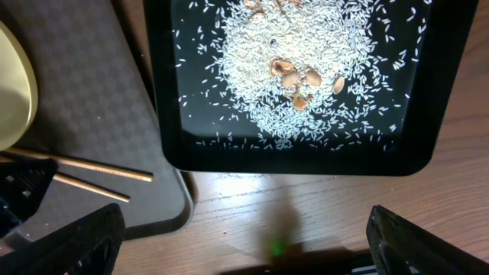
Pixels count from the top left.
### From what the wrist cam shows, up or down to be dead-on the pale yellow plate at [17, 79]? Use a full sentence.
In image space, the end effector points at the pale yellow plate at [17, 79] after moving up.

### How far must the jaws travel forward to reach the level of the pale yellow plate at [17, 79], in centimeters? No need to be exact. Use a full sentence.
Measured along the approach axis, the fingertips are short of the pale yellow plate at [17, 79] by 21 cm.

### Relative to the TCP, is the pale yellow plate at [17, 79] off to the right? (yes/no)
No

